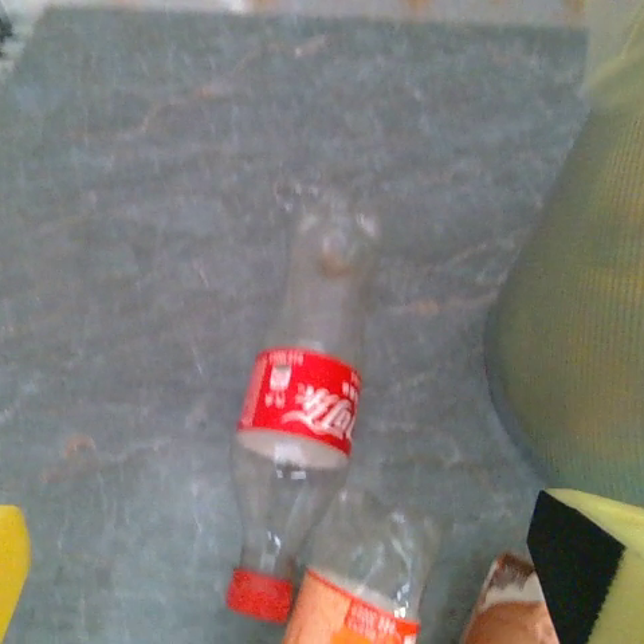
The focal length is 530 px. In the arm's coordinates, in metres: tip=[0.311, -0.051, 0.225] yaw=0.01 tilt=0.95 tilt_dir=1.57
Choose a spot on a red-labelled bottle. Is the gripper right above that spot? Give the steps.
Red-labelled bottle: at (295, 425)
Going straight down, the gripper lands at: (281, 574)
Error right in the image ≈ 0.008 m
Error up in the image ≈ 0.065 m
Image right, in the arm's axes = (cos(yaw), sin(yaw)) = (cos(0.01), sin(0.01)) = (1.000, 0.010)
Image up, in the arm's axes = (-sin(yaw), cos(yaw)) = (-0.010, 1.000)
Move = error right * image right + error up * image up = 0.008 * (1.000, 0.010) + 0.065 * (-0.010, 1.000) = (0.007, 0.065) m
Target = tip + move = (0.311, -0.051) + (0.007, 0.065) = (0.318, 0.014) m
Distance to move = sqrt(0.007^2 + 0.065^2) = 0.065 m
Lined up (within 0.02 m)? 0.065 >= 0.02, so no
